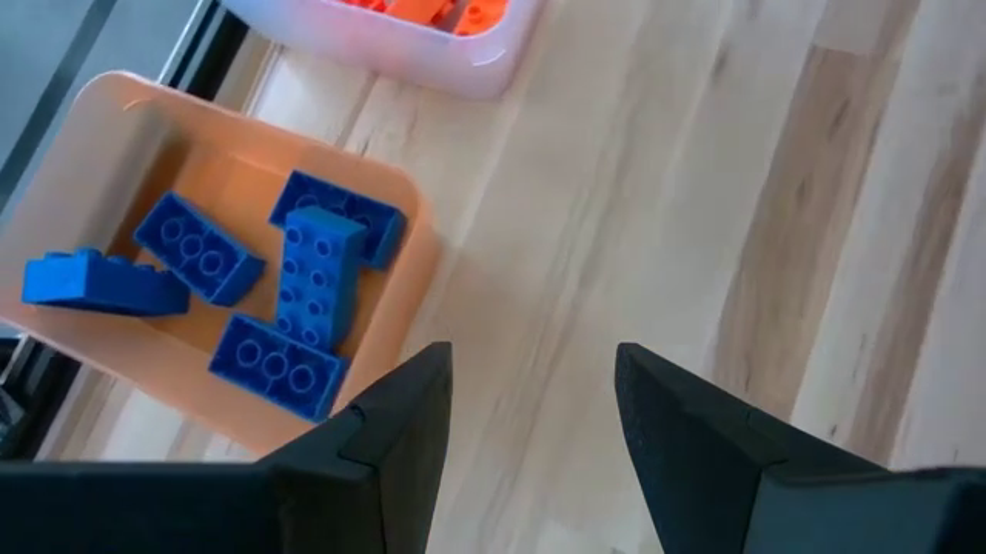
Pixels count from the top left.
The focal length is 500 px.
> would moving the blue studded plastic brick at column 83, row 282 left put more distance between it and the gripper?
Yes
> Which direction should the gripper move sideways to give the blue block at column 201, row 253 a wide berth?
Right
> The orange bin at column 148, row 140 left of the jaws?
Yes
> To get to the blue block at column 201, row 253, what vertical direction in the photo does the orange bin at column 148, row 140 need to move in?
Down
> Moving the blue studded plastic brick at column 83, row 282 toward the orange bin at column 148, row 140: up or down, as seen in the picture?
Up
